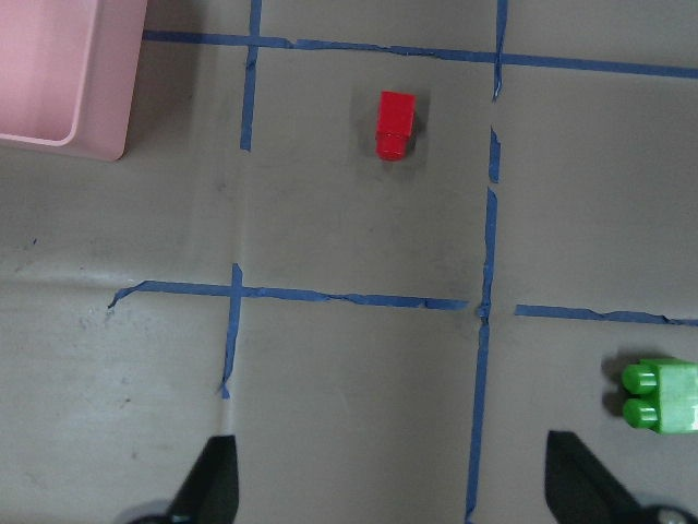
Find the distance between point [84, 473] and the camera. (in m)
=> 0.481 metres
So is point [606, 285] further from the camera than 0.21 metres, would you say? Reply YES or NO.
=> YES
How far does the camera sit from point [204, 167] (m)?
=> 0.482 metres
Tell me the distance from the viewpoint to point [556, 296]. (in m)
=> 0.485 metres
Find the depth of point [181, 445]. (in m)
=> 0.482 metres
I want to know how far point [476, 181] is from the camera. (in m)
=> 0.485 metres
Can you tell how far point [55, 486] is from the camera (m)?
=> 0.481 metres
